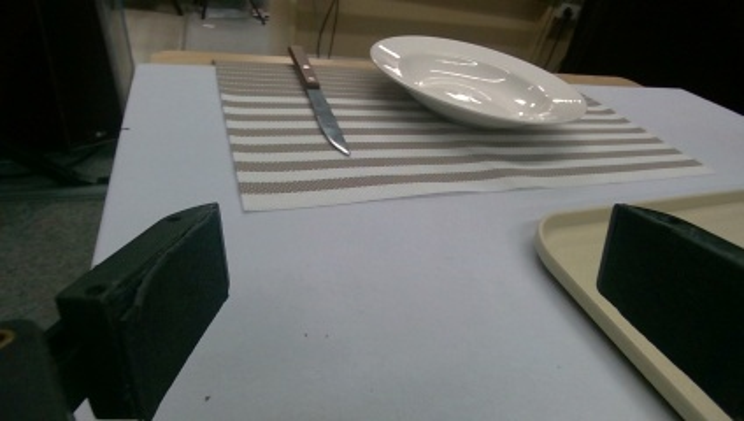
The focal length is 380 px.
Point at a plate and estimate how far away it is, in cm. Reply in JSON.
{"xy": [476, 85], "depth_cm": 42.2}
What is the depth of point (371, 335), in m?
0.163
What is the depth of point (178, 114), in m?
0.275
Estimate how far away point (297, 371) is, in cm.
14.6
